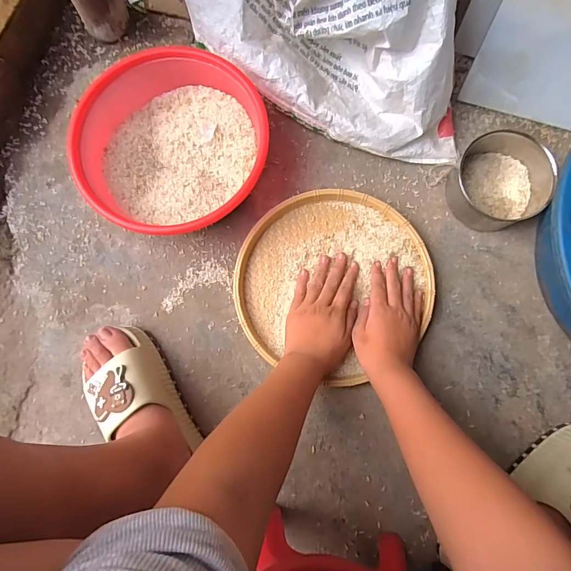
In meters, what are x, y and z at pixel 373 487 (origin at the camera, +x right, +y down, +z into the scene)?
(0.116, 0.268, 0.523)

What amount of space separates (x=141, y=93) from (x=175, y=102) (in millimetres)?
49

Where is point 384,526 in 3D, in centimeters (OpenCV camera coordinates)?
(12.9, 31.3, 51.2)

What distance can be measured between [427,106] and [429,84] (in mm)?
28

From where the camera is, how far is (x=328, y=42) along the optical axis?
1.857 ft

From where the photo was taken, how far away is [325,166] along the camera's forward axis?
1.949 feet

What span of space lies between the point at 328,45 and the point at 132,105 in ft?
0.987

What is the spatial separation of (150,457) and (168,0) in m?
0.677

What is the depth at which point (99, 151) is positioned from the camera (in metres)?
0.560

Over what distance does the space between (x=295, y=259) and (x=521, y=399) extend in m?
0.360

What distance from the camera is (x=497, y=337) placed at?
1.782 ft

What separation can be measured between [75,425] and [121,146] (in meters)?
0.402

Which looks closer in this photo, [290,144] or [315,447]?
[315,447]

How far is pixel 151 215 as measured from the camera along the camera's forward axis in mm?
548

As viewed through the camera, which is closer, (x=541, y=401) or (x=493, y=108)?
(x=541, y=401)

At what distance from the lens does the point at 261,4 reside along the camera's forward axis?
0.537 meters

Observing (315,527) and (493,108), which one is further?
(493,108)

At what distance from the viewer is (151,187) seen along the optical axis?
0.576 meters

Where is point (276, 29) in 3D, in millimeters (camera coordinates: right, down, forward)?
(-13, -359, 552)

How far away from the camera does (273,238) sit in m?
0.575

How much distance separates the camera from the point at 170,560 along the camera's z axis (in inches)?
7.77
